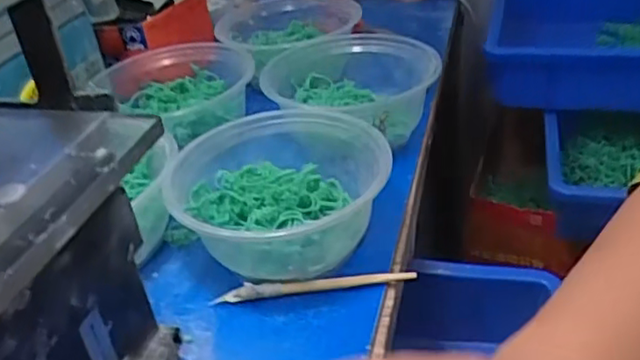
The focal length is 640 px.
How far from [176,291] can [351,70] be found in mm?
245

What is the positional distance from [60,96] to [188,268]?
0.579ft

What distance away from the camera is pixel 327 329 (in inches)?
13.89

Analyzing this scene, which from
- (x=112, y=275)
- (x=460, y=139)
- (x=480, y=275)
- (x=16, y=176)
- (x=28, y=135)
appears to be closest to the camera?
(x=16, y=176)

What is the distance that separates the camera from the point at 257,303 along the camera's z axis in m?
0.38

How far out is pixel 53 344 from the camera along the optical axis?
258 mm

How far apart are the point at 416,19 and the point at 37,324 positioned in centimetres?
57.0

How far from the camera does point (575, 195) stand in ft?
2.01

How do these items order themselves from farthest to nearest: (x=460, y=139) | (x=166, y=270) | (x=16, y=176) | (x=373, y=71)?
(x=460, y=139) → (x=373, y=71) → (x=166, y=270) → (x=16, y=176)

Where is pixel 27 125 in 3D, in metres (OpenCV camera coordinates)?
(-0.119, -0.022, 0.259)

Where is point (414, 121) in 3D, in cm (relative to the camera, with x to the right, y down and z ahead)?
(7.1, -4.4, 48.2)

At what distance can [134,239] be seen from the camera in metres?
0.31

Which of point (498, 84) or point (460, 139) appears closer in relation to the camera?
point (498, 84)

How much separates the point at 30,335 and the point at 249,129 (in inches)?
8.80

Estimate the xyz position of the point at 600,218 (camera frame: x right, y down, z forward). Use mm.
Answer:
(274, 37, 624)

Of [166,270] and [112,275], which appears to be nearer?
[112,275]

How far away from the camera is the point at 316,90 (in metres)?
0.52

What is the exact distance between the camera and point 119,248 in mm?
301

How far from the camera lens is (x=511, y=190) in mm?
818

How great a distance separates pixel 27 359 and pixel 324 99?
1.038 feet

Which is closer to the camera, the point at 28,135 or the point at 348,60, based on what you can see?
the point at 28,135

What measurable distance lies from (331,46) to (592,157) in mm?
365

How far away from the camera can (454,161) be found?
3.389 feet
